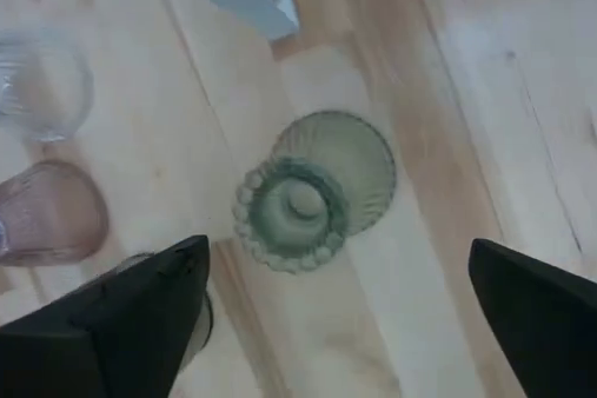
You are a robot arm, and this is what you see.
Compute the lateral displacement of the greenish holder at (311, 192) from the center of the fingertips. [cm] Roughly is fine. Left 1 centimeter.
